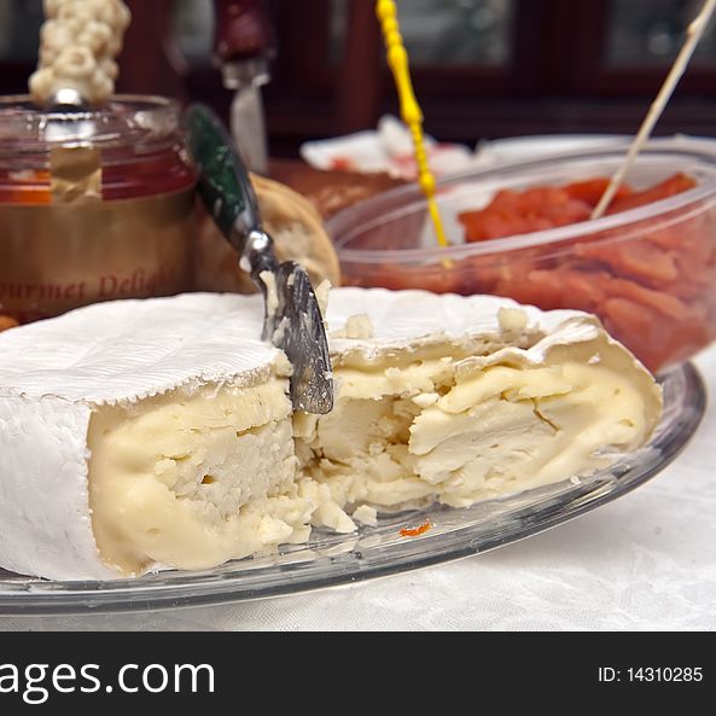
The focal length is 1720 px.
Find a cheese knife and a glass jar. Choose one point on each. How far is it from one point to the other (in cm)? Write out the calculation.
Cheese knife: at (262, 263), depth ≈ 35.8 cm
Glass jar: at (62, 204), depth ≈ 37.5 cm
Difference across the image ≈ 4.5 cm
Depth difference = 37.5 - 35.8 = 1.7 cm
Straight-line distance = √(difference across the image² + depth difference²) = √(4.5² + 1.7²) = 4.8 cm
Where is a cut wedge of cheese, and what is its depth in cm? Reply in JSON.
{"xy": [234, 440], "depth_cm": 31.9}
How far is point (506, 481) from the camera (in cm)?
34.2
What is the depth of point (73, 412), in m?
0.303
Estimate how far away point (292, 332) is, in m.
0.334
